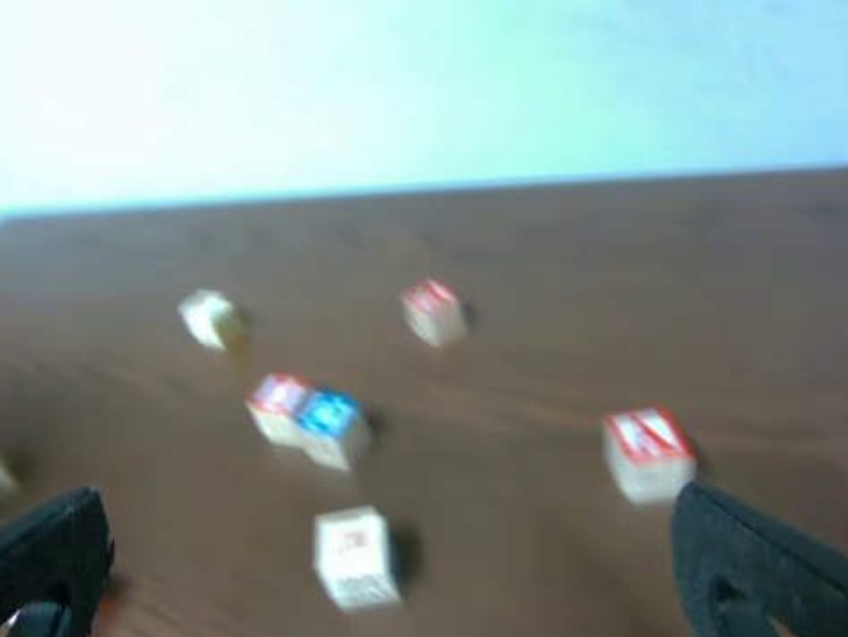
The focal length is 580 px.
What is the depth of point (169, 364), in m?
0.49
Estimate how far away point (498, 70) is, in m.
0.59
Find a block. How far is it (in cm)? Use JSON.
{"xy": [650, 457], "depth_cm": 27.3}
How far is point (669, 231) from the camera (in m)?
0.48
